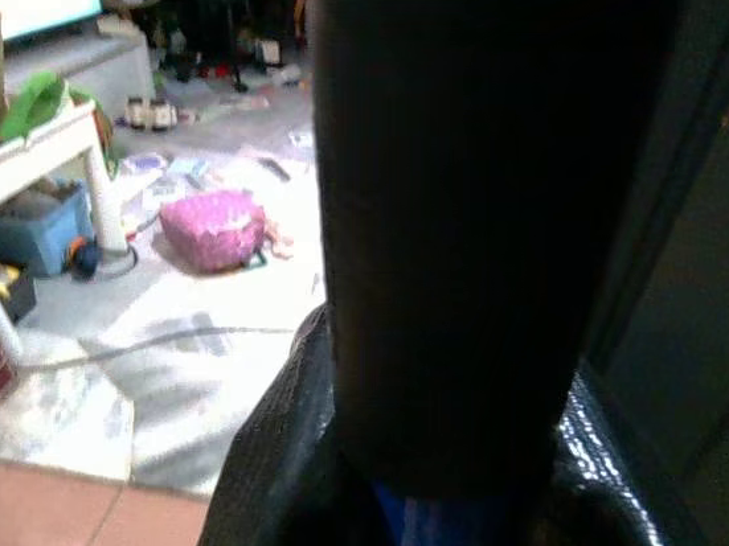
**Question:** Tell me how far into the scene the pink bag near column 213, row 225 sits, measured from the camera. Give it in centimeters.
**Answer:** 135.7 cm

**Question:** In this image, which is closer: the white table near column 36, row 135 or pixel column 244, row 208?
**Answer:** The white table near column 36, row 135

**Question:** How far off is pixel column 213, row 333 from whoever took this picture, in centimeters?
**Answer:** 122.0 cm

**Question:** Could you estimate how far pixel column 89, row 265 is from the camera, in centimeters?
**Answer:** 134.1 cm

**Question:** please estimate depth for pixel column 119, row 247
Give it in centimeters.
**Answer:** 142.7 cm

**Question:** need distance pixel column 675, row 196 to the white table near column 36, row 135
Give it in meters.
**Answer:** 1.154 m

